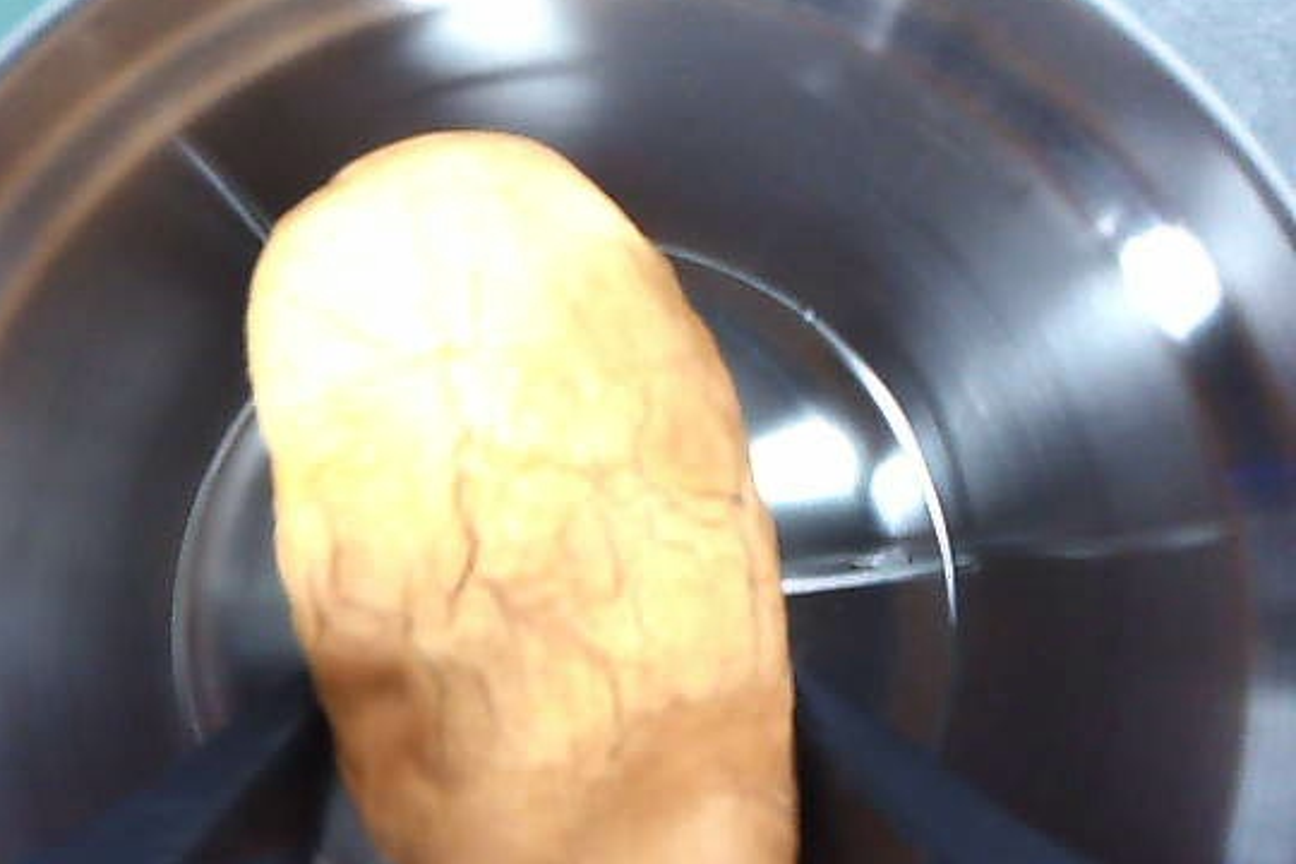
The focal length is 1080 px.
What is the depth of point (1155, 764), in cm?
12.2
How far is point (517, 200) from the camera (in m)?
0.11
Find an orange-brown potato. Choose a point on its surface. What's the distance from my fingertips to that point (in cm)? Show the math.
Where the fingertips would meet: pixel (556, 700), depth ~ 12.3 cm
Orange-brown potato: pixel (517, 565), depth ~ 9.5 cm
Ahead = object depth - fingertip depth = 9.5 - 12.3 = -2.8 cm
Right of the fingertips ~ -0.4 cm
Down from the fingertips ~ -1.9 cm
Straight-line distance = sqrt(ahead**2 + right**2 + down**2) = sqrt((-2.8)**2 + (-0.4)**2 + (-1.9)**2) = 3.4 cm
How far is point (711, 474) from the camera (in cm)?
10.4
